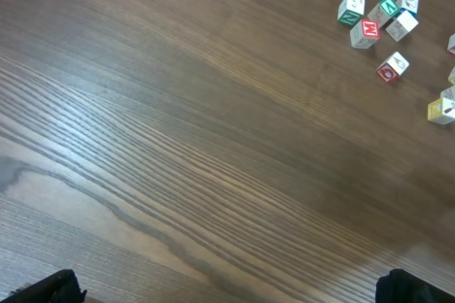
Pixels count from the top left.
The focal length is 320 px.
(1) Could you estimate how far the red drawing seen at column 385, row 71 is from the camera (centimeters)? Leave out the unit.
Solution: 49.4
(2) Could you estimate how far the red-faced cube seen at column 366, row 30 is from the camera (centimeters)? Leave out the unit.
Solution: 48.3
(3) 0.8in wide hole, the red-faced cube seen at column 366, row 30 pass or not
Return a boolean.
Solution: false
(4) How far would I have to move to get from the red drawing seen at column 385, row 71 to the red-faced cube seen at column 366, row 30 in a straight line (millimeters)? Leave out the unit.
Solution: 70
